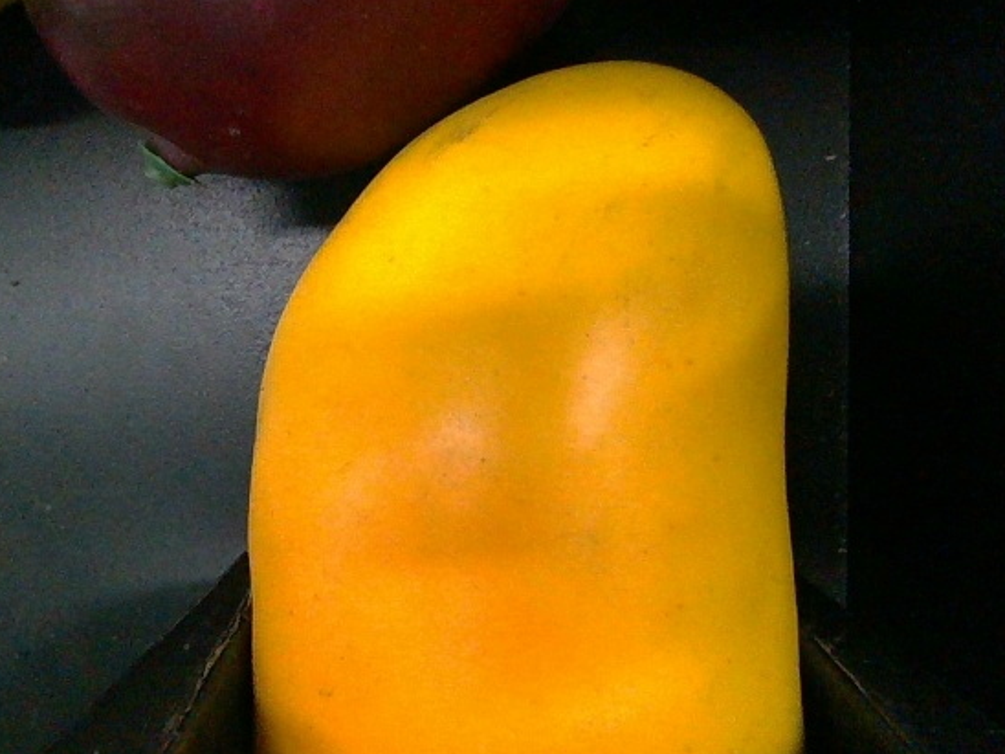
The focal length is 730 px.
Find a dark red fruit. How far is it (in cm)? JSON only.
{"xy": [305, 41], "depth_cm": 6.5}
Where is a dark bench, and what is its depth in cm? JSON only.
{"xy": [28, 408], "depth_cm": 11.8}
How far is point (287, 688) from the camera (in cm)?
7.0
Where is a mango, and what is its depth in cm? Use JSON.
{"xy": [523, 481], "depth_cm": 6.3}
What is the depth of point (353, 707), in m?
0.07
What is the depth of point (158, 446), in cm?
11.6
